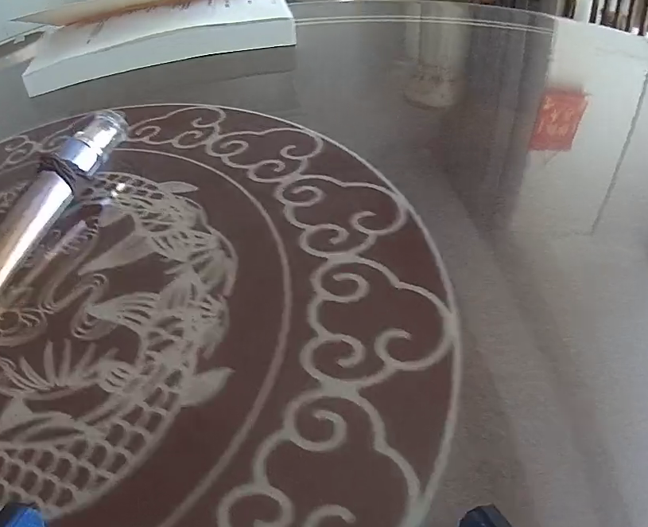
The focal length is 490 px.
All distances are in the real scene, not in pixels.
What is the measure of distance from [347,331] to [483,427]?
5.2cm

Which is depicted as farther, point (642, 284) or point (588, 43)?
point (588, 43)

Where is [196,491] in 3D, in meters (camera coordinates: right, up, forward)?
(-0.033, -0.060, 0.117)

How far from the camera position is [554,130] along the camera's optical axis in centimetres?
26.0

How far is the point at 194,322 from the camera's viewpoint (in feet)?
0.518

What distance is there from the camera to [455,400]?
138 millimetres

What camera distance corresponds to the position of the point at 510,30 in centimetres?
39.2

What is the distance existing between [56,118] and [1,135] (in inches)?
1.70

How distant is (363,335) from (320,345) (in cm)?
1.4

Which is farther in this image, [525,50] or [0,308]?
[525,50]

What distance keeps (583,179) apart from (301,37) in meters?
0.231

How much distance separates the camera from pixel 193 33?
32.1 cm

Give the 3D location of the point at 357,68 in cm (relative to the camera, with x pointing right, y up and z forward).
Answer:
(2.5, 12.9, 30.6)

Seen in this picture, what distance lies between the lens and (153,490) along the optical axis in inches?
4.59

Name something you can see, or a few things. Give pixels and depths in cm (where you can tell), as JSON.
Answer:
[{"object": "glass table", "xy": [557, 297]}, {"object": "tube", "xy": [17, 250], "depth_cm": 17.6}, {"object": "flat white box", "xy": [159, 32], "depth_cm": 31.6}]

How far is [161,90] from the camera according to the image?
0.295 m

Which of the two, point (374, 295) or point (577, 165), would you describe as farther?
point (577, 165)

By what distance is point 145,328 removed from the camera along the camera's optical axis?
0.513 feet
